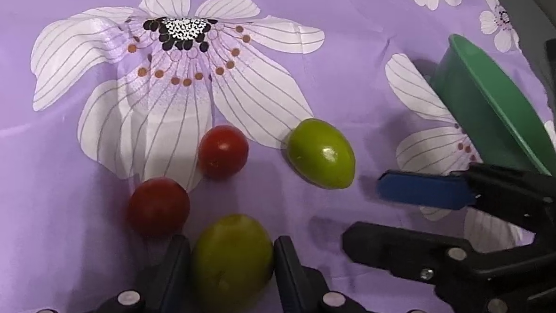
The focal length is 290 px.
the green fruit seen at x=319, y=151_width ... 2 inches
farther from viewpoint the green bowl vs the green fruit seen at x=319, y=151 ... the green bowl
